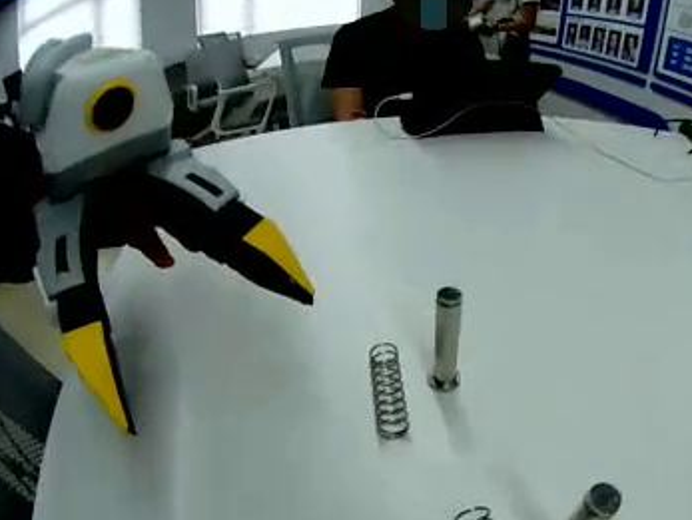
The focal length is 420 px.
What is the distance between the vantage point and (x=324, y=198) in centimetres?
41.8

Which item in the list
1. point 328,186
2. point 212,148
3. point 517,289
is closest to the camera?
point 517,289

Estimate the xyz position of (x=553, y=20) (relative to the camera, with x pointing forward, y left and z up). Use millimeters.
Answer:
(3083, -1646, 2313)

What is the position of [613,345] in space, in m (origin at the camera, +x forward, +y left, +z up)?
(0.212, -0.160, -0.048)

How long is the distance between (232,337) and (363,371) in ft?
0.299

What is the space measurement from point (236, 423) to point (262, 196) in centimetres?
28.5

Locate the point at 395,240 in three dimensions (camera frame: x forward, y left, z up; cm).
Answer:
(33.5, -3.9, 1.6)

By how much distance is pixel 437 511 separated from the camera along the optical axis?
5.81 inches

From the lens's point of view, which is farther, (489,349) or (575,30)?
(575,30)

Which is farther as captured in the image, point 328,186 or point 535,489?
point 328,186

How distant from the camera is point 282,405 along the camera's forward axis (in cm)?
20.8

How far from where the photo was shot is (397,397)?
196mm

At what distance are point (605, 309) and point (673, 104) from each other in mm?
2692

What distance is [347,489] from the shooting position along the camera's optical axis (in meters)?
0.163

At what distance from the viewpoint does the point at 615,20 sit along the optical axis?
2.294 meters

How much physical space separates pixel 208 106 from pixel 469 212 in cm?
370.3

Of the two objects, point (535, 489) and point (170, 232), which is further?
point (170, 232)

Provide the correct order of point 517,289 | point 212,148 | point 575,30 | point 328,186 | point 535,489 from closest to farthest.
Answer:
1. point 535,489
2. point 517,289
3. point 328,186
4. point 212,148
5. point 575,30

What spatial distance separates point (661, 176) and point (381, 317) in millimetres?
490

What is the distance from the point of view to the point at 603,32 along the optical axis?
8.108ft

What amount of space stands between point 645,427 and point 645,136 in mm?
746

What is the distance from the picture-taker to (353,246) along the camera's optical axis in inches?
13.09

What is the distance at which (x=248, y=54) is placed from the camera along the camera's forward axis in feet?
13.676
